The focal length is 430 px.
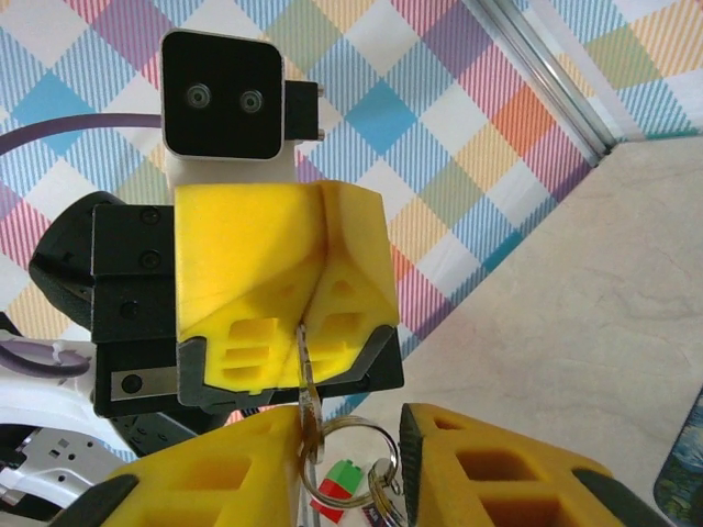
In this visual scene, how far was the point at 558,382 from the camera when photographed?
43.9 centimetres

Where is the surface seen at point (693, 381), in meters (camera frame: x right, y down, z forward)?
(0.277, 0.093, 0.341)

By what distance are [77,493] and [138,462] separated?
0.40 metres

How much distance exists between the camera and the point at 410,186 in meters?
0.73

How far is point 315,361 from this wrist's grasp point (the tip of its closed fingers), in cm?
2.3

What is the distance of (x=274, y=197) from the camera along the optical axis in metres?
0.08

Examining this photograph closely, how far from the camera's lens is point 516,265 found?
2.148ft

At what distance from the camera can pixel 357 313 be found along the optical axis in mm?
94

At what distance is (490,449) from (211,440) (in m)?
0.05

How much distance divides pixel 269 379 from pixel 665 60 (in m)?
0.67

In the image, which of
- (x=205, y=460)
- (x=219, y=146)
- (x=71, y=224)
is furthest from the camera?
(x=71, y=224)

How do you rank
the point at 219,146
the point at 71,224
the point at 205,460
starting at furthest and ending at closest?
1. the point at 71,224
2. the point at 219,146
3. the point at 205,460

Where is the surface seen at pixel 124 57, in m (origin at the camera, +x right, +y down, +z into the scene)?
(-0.325, -0.304, 0.626)

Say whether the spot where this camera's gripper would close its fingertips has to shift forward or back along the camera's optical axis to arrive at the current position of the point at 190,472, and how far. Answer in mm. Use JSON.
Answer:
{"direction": "back", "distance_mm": 24}

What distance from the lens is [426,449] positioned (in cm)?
7.0

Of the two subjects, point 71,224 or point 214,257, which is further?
point 71,224

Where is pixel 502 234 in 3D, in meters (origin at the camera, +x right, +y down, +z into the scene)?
(0.280, -0.055, 0.773)

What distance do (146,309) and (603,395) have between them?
0.41 meters

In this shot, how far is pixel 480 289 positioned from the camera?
2.255 ft

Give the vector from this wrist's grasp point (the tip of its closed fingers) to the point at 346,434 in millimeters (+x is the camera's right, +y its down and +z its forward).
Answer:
(-1, 230, 582)

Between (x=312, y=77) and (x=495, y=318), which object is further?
(x=312, y=77)

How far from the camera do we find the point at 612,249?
0.52m

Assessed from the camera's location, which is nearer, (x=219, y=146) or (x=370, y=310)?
(x=370, y=310)

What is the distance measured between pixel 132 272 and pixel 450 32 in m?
0.71

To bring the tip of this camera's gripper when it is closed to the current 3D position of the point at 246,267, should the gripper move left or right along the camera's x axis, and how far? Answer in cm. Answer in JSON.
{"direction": "left", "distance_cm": 2.0}

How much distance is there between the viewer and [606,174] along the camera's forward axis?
650 millimetres

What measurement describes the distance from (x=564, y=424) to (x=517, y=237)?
1.444 ft
